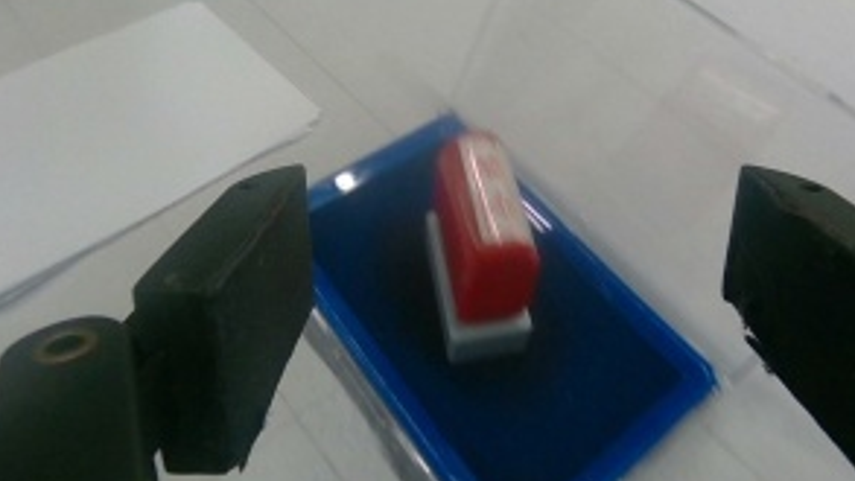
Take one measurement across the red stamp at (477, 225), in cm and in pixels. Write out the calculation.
Actual span ≈ 6.4 cm
Endpoints: (460, 134), (501, 351)
Span in pixels = √((501 - 460)² + (351 - 134)²) = 221 px
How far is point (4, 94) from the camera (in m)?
0.261
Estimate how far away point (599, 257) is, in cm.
20.6
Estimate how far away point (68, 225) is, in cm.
22.2
